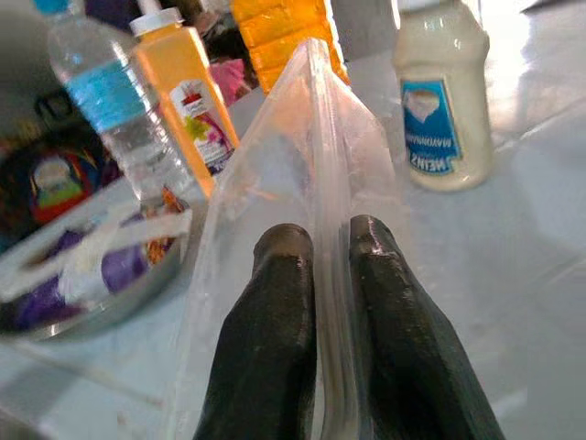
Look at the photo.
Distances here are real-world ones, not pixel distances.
Please compute the straight-line distance between the spot at pixel (531, 287) and the spot at pixel (498, 268). Tell me briefly.
Somewhere around 1.9cm.
Give the depth of the spot at pixel (545, 337) relative to the camera. Answer in a sentence.
That's 14.7cm.
What distance is there between the spot at pixel (451, 96) and the spot at pixel (135, 310)? Tell me briefly.
Roughly 24.6cm in a straight line.
At what distance from the camera does the spot at pixel (401, 286) appear? Answer in a sentence.
That's 6.6cm.
